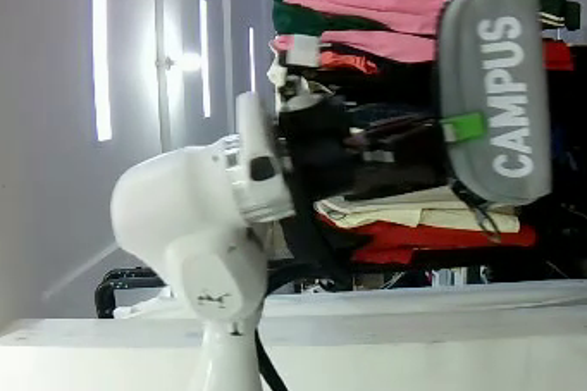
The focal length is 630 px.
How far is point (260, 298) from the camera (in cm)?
59.8
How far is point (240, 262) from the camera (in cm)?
56.7
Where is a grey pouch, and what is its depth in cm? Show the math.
Pixel: (493, 85)
Edges: (436, 97), (546, 89)
Apparent size = sqrt((546 - 436)^2 + (97 - 89)^2) = 110 px
Real size: about 10.0 cm
Distance = focal length * real size / apparent size = 630 * 10.0 / 110 = 57.3 cm
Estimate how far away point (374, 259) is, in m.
2.016
